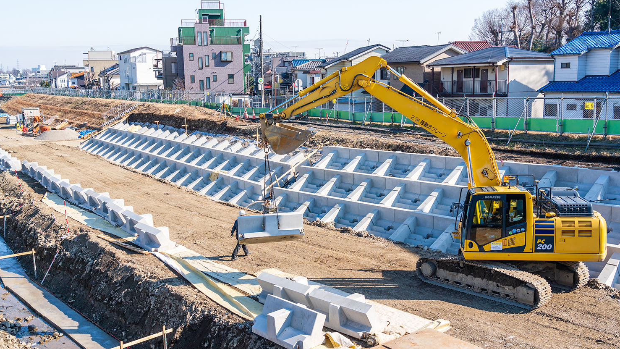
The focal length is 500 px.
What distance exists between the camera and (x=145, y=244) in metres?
15.1

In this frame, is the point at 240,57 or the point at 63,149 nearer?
the point at 63,149

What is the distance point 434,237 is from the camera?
1623cm

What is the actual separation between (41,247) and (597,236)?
16.8 meters

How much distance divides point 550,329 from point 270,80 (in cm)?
6424

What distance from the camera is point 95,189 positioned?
25295 millimetres

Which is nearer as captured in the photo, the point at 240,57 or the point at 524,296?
the point at 524,296

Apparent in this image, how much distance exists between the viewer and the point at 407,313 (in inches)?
408

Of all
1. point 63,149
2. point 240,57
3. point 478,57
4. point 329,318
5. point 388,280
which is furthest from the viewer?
point 240,57

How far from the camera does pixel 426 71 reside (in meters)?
37.9

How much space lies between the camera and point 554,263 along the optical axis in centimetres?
1139

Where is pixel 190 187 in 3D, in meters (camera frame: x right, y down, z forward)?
(-6.15, 0.69, 25.66)

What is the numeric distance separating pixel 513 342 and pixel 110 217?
14241mm

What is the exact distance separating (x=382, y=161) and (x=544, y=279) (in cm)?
1119

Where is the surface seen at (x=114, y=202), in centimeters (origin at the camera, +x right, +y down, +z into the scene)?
(-735, 104, 1874)

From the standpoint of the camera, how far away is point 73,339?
1208cm

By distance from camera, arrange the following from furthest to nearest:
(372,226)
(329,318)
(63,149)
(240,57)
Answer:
(240,57), (63,149), (372,226), (329,318)

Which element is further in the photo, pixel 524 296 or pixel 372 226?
pixel 372 226

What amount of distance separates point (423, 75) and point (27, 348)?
106ft

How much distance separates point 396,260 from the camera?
46.7 feet

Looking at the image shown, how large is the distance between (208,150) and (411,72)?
58.3 ft

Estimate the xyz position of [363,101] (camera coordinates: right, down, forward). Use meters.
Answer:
(4.01, -5.50, 37.53)

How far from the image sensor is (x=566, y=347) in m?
8.80
